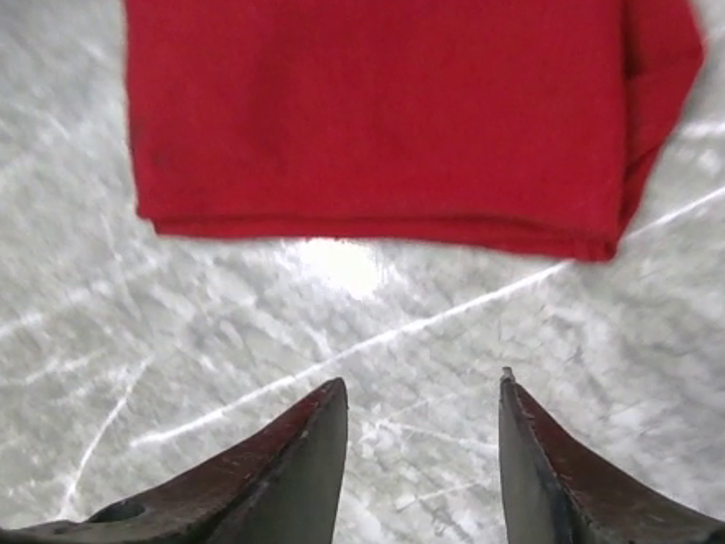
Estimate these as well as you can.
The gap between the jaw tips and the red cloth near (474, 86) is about 5.4 inches.
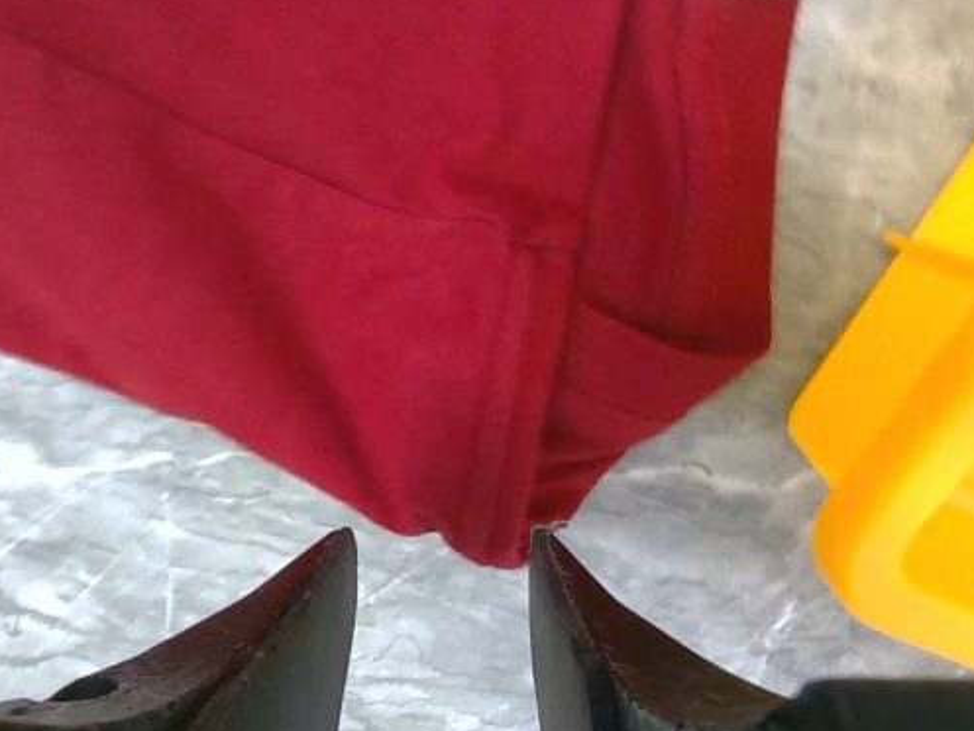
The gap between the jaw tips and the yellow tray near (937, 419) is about 3.5 inches.
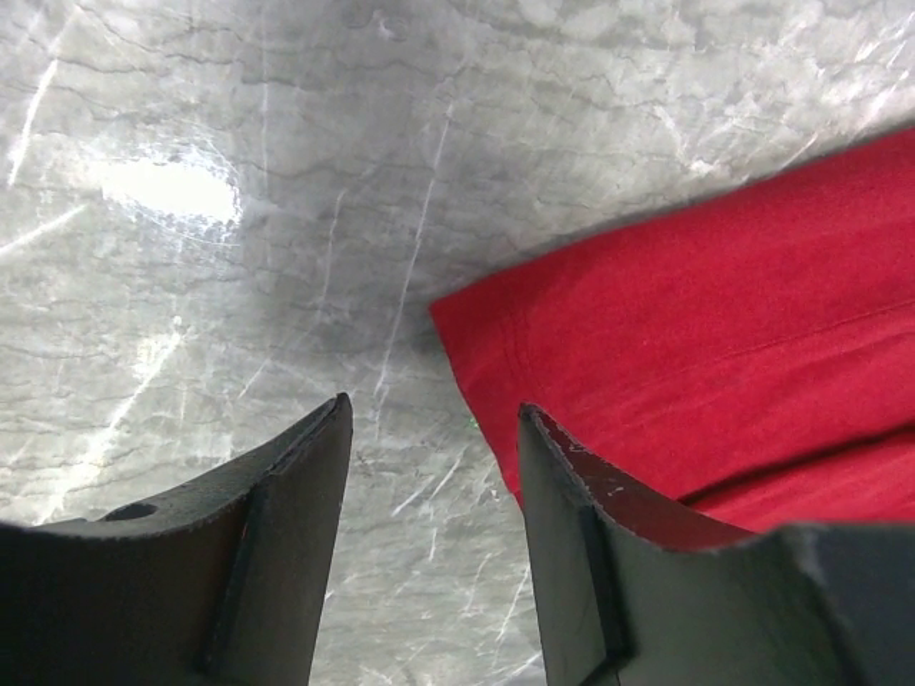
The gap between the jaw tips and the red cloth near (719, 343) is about 4.2 inches.
